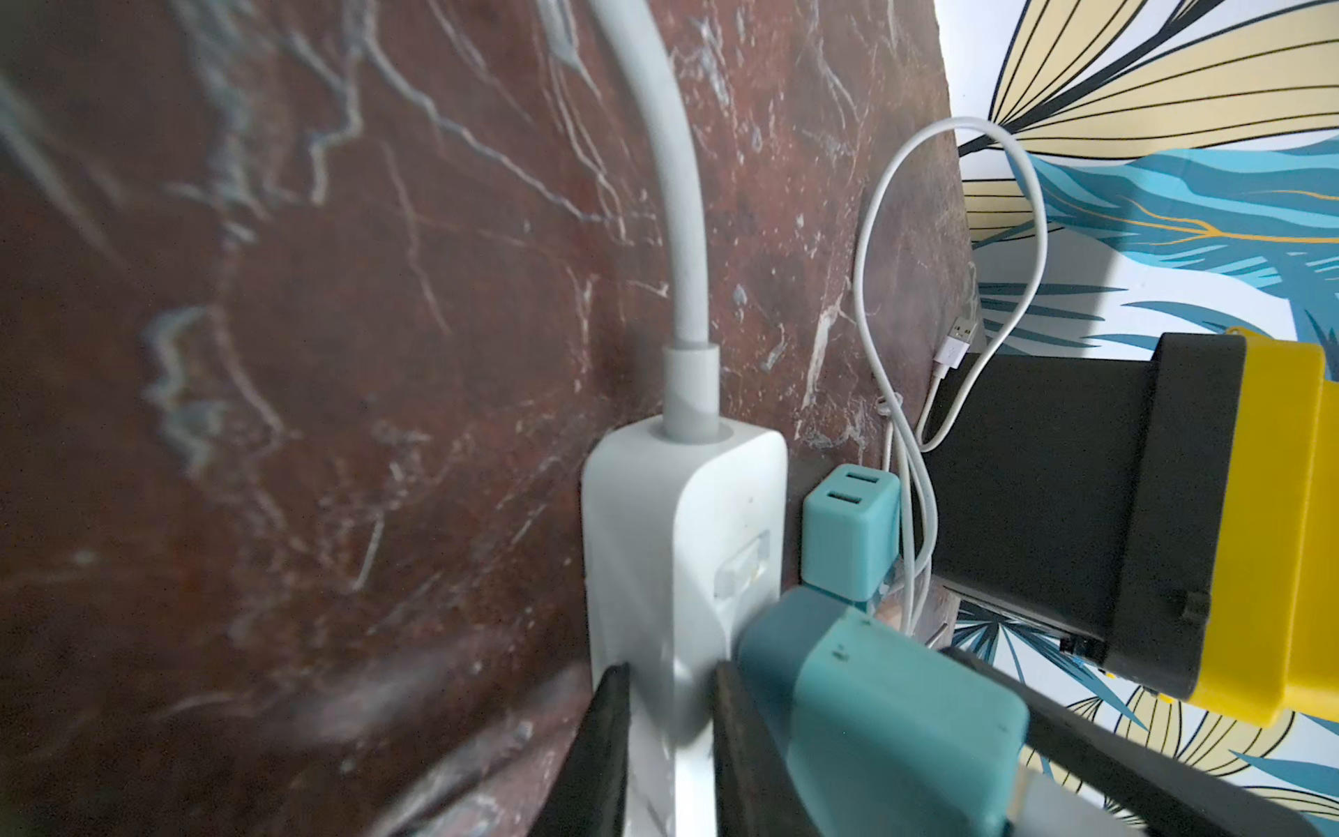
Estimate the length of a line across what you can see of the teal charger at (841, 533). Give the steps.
Real span ≈ 3.8 cm
Edge pixels: (802, 532), (897, 536)
Apparent span = √((897 - 802)² + (536 - 532)²) = 95 px
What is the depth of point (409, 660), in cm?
7.3
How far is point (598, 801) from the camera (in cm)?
6.2
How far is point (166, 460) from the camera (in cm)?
5.0
